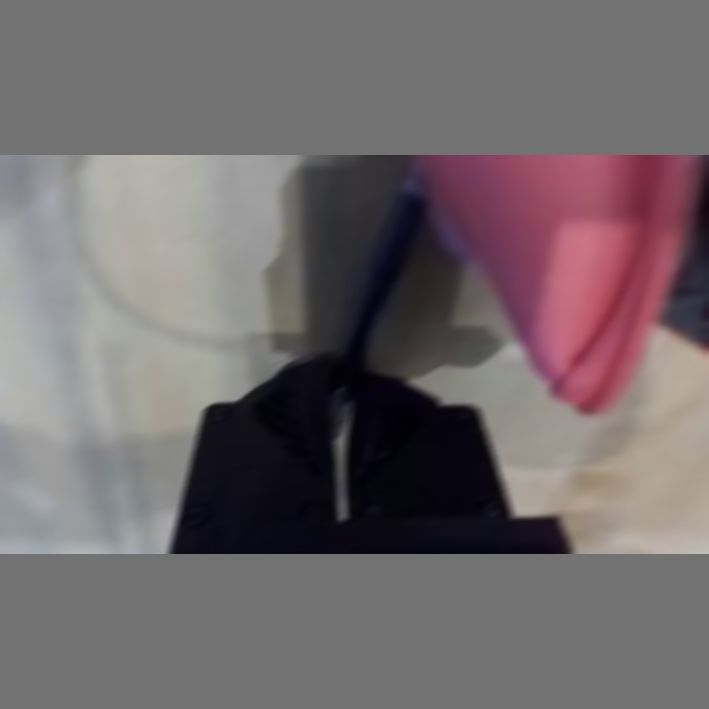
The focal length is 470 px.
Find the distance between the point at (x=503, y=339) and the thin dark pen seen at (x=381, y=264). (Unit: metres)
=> ~0.061 meters.
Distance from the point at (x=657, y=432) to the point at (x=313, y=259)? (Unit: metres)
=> ~0.173 meters.
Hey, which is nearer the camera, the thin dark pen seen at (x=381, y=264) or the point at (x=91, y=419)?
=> The thin dark pen seen at (x=381, y=264).
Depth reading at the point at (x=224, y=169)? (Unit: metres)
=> ~0.158 meters.
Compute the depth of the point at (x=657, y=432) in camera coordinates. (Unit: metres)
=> ~0.218 meters.
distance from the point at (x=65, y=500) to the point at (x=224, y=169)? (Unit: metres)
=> ~0.235 meters.
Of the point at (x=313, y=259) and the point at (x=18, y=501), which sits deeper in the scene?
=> The point at (x=18, y=501).
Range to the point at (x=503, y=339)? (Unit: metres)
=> ~0.193 meters.
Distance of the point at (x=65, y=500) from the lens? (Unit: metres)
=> ~0.282 meters.
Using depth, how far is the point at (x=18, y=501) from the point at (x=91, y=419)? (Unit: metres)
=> ~0.105 meters.
